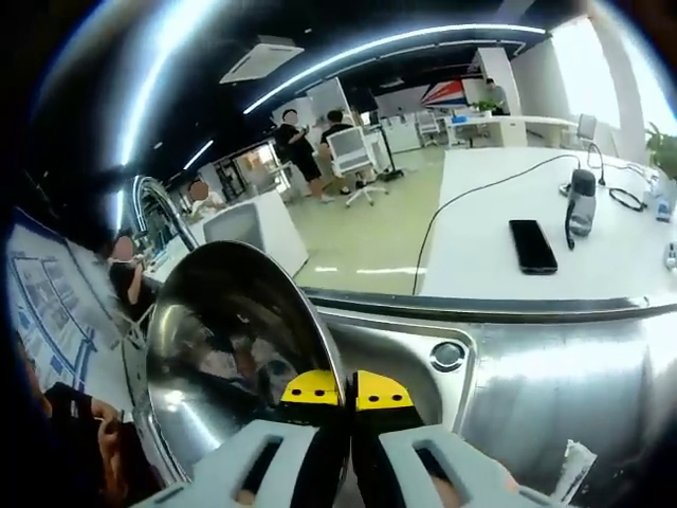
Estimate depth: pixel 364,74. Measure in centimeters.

349.2

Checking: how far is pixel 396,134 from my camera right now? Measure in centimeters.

416.7

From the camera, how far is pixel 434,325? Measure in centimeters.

21.9

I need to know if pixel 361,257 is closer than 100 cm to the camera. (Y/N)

N

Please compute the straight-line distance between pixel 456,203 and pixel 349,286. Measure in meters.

1.234

